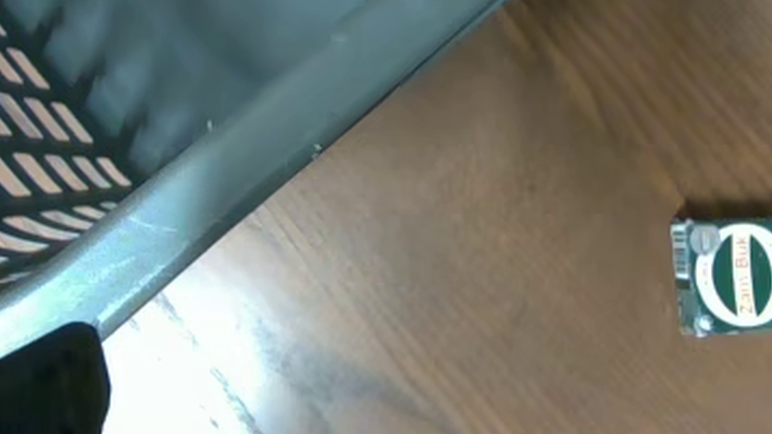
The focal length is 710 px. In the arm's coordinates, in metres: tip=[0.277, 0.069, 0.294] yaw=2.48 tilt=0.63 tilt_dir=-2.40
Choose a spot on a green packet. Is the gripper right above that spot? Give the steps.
Green packet: pixel (736, 277)
Where the gripper would land: (373, 271)
Offset right in the picture ≈ 0.197 m
Offset up in the picture ≈ -0.002 m
Picture right, in the arm's axes = (cos(yaw), sin(yaw)) = (cos(2.48), sin(2.48)) = (-0.789, 0.614)
Picture up, in the arm's axes = (-sin(yaw), cos(yaw)) = (-0.614, -0.789)
Move = offset right × picture right + offset up × picture up = 0.197 × (-0.789, 0.614) + (-0.002) × (-0.614, -0.789) = (-0.154, 0.123) m
Target = tip + move = (0.277, 0.069) + (-0.154, 0.123) = (0.123, 0.192) m
Distance to move = √((-0.154)² + 0.123²) = 0.197 m
Lined up (within 0.02 m)? 0.197 ≥ 0.02, so no
